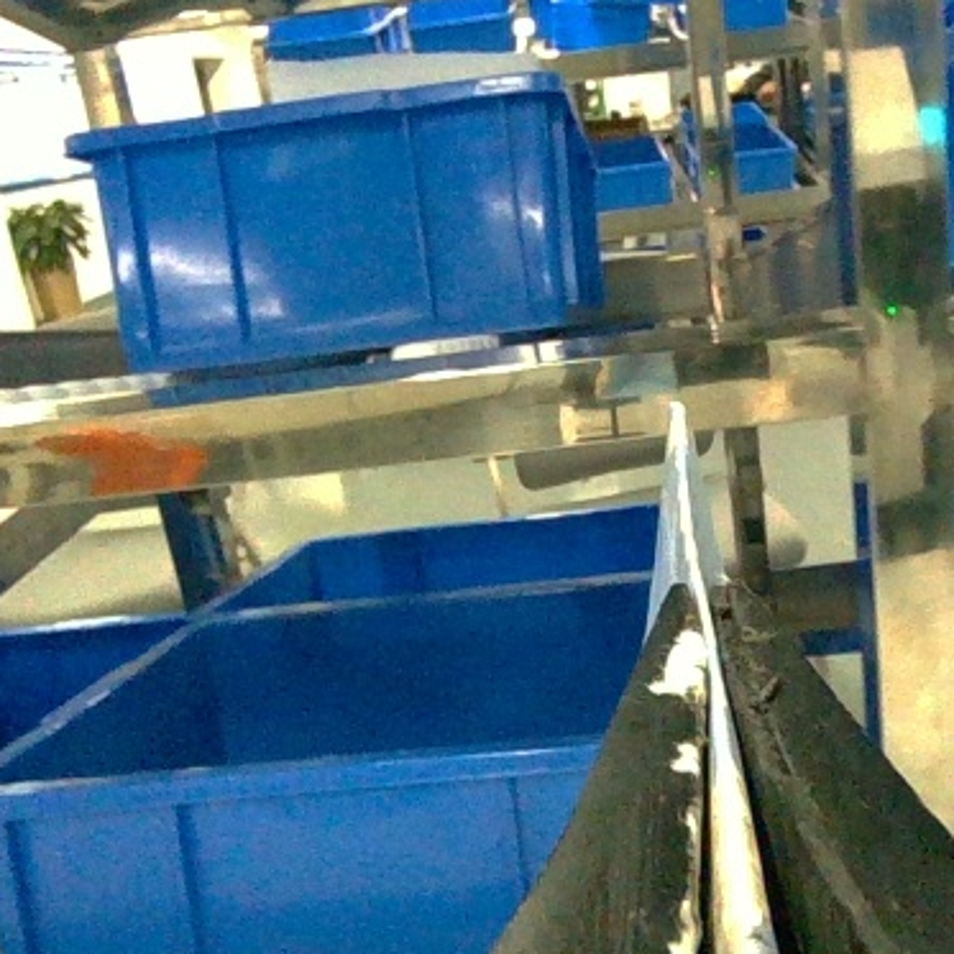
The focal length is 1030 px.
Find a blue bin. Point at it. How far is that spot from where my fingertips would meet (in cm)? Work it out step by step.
Where the fingertips would meet: at (704, 625), depth ≈ 10.0 cm
Blue bin: at (328, 226), depth ≈ 70.9 cm
Ahead = object depth - fingertip depth = 70.9 - 10.0 = 60.9 cm
Right of the fingertips ≈ -20.6 cm
Down from the fingertips ≈ -13.8 cm
Total distance = √(ahead² + right² + down²) = √(60.9² + (-20.6)² + (-13.8)²) = 65.8 cm
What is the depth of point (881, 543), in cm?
43.9
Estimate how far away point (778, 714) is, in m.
0.078
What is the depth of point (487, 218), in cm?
70.7
